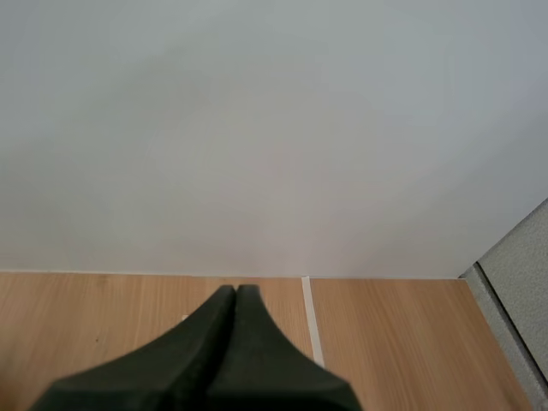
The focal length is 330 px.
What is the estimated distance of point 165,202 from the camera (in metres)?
0.350

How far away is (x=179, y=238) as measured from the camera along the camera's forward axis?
39.8cm

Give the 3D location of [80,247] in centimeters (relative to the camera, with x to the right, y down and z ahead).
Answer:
(-23.5, 4.6, 39.6)

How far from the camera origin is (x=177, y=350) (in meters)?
0.066

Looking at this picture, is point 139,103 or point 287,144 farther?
point 287,144

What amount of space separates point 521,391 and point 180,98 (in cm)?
53.6

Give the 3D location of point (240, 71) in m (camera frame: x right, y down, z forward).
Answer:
(-0.027, -0.104, 0.250)

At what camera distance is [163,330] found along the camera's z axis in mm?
405

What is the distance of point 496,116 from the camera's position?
29.9 cm

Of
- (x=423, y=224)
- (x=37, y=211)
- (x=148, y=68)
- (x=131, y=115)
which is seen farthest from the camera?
(x=423, y=224)

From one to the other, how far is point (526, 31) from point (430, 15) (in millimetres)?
78

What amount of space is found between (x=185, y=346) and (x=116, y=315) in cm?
39.8

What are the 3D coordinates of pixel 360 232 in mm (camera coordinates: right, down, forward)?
(106, 30, 419)

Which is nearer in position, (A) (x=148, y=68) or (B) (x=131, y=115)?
(A) (x=148, y=68)

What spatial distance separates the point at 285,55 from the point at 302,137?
0.077m

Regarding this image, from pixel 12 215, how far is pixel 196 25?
286 millimetres

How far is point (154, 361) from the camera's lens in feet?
0.193

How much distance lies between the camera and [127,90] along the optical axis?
253 millimetres

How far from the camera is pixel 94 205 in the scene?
13.57 inches

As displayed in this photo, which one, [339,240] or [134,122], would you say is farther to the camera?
[339,240]

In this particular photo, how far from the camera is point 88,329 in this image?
39.2 centimetres

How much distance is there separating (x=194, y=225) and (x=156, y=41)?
0.206 meters

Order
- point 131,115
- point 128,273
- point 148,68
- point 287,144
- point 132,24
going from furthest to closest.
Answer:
point 128,273
point 287,144
point 131,115
point 148,68
point 132,24
